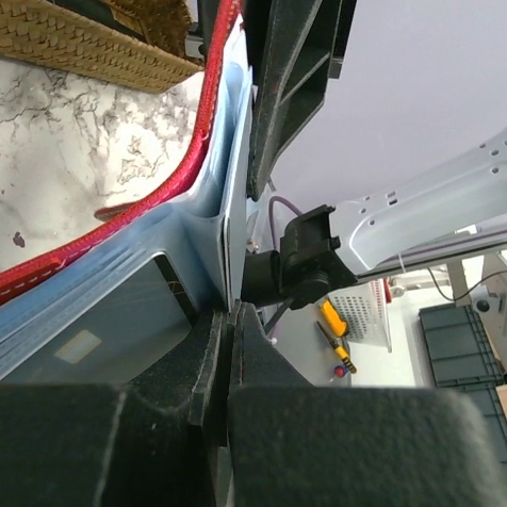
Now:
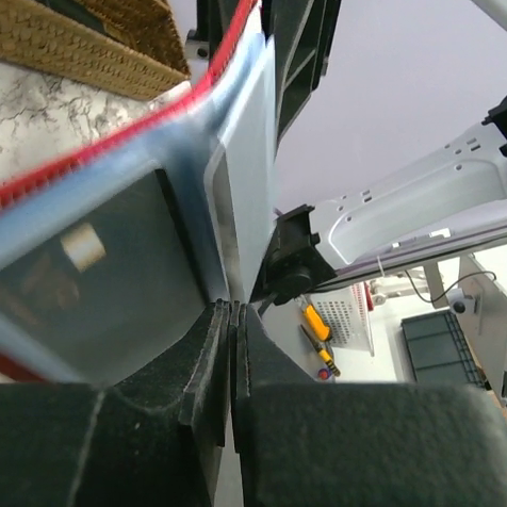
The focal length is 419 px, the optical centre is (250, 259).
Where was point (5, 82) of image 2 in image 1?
[4, 80]
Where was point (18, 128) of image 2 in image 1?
[18, 130]
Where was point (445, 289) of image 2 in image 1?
[469, 287]
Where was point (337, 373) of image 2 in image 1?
[353, 370]
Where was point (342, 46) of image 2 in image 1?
[367, 31]
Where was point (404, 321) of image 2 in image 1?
[421, 310]
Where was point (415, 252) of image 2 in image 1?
[439, 249]
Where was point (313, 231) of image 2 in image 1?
[333, 235]
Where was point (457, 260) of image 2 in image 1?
[482, 256]
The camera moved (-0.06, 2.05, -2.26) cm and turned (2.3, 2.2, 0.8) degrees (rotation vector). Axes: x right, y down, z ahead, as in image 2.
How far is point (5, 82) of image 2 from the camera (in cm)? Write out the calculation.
Same point in image 1: (4, 80)
Lens distortion: small
Without the rotation = (4, 80) rotated by (-2.3, -2.2, -0.8) degrees = (-16, 99)
Shift in x = -16 - 5 = -21 px
Pixels from centre = -16 - 250 = -266 px
Depth = (focal length · move right - pixels from centre · move ahead) / shift = (419 · (-0.06) - (-266) · (-2.26)) / (-21) = (-25.14 - 601.16) / (-21) = -626.3 / (-21) = 29.8 cm
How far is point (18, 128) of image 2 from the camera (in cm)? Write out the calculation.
Same point in image 1: (18, 130)
Lens distortion: small
Without the rotation = (18, 130) rotated by (-2.3, -2.2, -0.8) degrees = (-2, 149)
Shift in y = 149 - 128 = 21 px
Pixels from centre = 149 - 259 = -110 px
Depth = (focal length · move down - pixels from centre · move ahead) / shift = (419 · 2.05 - (-110) · (-2.26)) / 21 = (858.95 - 248.6) / 21 = 610.35 / 21 = 29.1 cm
